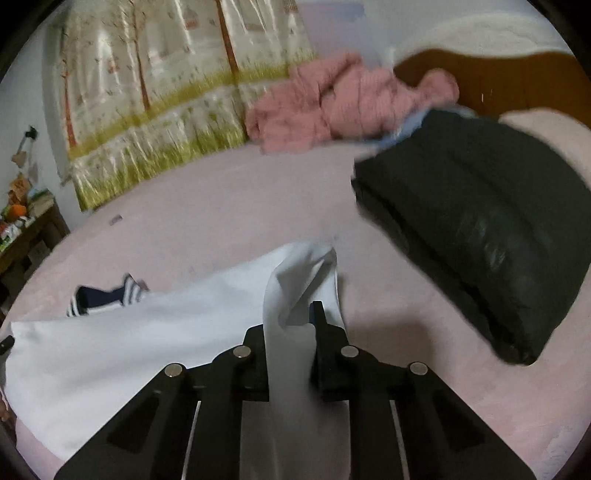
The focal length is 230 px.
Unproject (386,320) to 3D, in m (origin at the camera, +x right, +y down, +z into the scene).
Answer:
(0.071, 0.056, 0.160)

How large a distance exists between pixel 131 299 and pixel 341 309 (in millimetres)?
243

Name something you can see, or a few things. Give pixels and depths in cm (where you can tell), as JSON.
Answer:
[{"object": "headboard", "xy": [517, 85]}, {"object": "folded black padded coat", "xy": [480, 229], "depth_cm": 11.5}, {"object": "crumpled pink jacket", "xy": [332, 111], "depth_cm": 60.2}, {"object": "white garment", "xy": [148, 332]}]

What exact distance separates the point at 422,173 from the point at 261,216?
0.251 metres

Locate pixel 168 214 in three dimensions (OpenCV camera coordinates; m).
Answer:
(-0.297, -0.082, 0.471)

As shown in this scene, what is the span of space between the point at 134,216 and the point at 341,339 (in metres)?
0.685

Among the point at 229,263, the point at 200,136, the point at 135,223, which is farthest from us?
the point at 200,136

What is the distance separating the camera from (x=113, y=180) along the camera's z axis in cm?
90.0

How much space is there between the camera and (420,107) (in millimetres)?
509

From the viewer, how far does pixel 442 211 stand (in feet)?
0.460

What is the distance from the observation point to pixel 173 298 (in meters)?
0.190

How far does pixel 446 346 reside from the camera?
0.408ft

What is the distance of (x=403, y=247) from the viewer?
7.94 inches

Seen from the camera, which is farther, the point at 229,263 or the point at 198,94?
the point at 198,94

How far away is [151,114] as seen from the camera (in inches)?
33.00

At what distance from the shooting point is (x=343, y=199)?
0.343 m

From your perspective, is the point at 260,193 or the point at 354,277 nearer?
the point at 354,277

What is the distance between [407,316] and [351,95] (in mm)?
626
